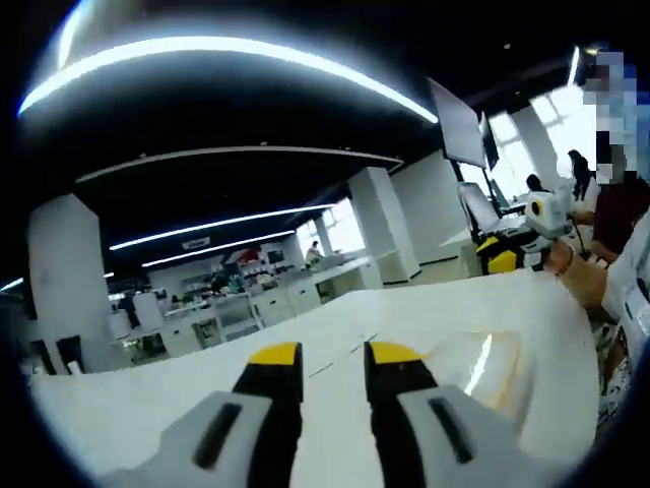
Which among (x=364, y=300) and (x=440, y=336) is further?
(x=364, y=300)

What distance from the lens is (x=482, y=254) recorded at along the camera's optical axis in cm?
28.9

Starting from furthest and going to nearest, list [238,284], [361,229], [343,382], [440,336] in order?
[361,229], [238,284], [440,336], [343,382]

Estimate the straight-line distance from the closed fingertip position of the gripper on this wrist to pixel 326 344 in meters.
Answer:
0.56

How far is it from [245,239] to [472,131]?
18.030 feet

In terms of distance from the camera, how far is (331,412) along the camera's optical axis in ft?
0.94

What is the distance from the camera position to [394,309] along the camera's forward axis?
73.8cm

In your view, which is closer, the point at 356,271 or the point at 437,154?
the point at 356,271

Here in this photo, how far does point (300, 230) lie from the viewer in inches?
231.24

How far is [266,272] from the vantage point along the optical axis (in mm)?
5158

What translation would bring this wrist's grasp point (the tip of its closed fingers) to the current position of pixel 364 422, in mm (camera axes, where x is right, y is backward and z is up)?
(55, -115, -225)

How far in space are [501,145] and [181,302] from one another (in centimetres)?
833.8

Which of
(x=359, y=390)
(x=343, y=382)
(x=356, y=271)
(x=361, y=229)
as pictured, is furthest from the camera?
(x=361, y=229)

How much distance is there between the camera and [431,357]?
0.35m

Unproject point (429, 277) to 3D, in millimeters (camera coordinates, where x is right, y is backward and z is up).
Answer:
(2009, -3963, -689)

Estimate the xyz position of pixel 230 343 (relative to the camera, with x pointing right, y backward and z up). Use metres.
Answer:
(-0.466, -0.846, -0.469)

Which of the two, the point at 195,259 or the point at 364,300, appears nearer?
the point at 364,300

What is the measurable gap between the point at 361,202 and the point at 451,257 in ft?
8.28

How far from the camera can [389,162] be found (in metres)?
4.78

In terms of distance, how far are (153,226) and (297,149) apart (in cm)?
324.8

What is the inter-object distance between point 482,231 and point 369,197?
4.07 meters

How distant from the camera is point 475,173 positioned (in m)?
3.71

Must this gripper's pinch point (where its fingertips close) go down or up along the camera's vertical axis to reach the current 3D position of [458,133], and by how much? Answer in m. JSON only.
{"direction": "up", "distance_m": 0.534}

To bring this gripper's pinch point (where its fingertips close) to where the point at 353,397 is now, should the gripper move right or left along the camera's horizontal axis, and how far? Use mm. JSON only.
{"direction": "right", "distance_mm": 47}

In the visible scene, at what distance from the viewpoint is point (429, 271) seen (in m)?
4.38

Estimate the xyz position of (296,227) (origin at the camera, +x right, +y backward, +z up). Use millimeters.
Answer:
(-926, -5867, 432)

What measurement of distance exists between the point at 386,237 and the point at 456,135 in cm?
387.5
